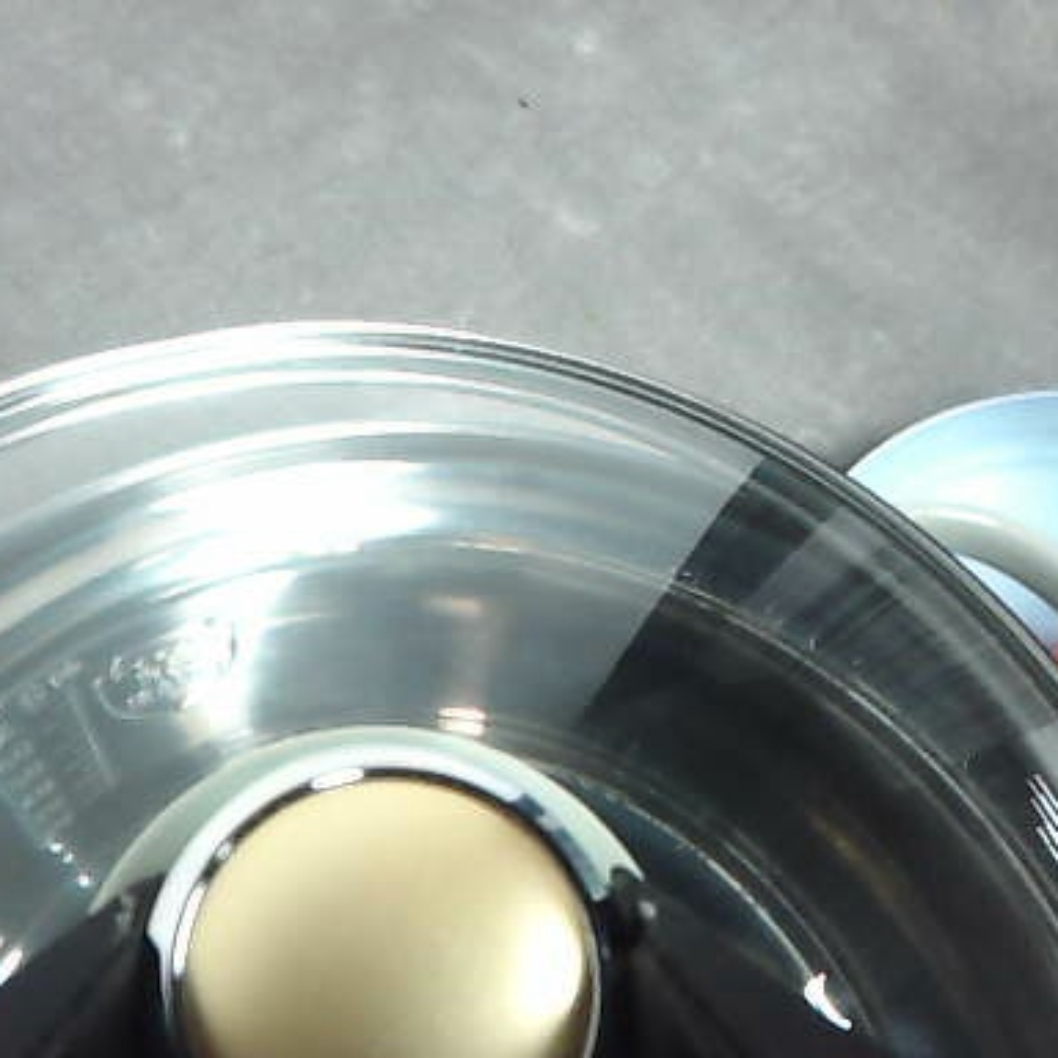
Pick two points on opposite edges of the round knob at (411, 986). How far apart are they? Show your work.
True span ≈ 3.7 cm
Edge pixels: (183, 986), (593, 986)
Apparent span = 593 − 183 = 410 px
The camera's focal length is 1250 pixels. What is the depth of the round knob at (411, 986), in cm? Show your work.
Distance from the camera = focal length × true span / apparent span = 1250 × 3.7 / 410 = 11.3 cm
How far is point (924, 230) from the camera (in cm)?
43.9
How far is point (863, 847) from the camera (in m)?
0.176
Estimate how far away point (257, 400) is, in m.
0.184
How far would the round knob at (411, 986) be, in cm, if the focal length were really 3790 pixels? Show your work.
Distance from the camera = focal length × true span / apparent span = 3790 × 3.7 / 410 = 34.2 cm
